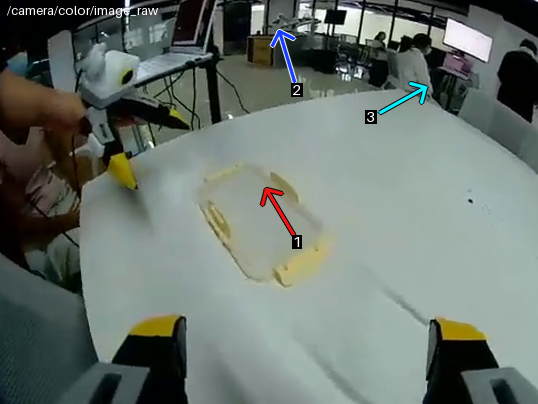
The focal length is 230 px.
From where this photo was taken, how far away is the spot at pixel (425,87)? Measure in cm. 163.9 cm
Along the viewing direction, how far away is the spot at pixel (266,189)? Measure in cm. 34.3 cm
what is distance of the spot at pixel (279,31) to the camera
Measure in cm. 414.9 cm
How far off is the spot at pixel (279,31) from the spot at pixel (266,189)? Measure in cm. 533.1 cm
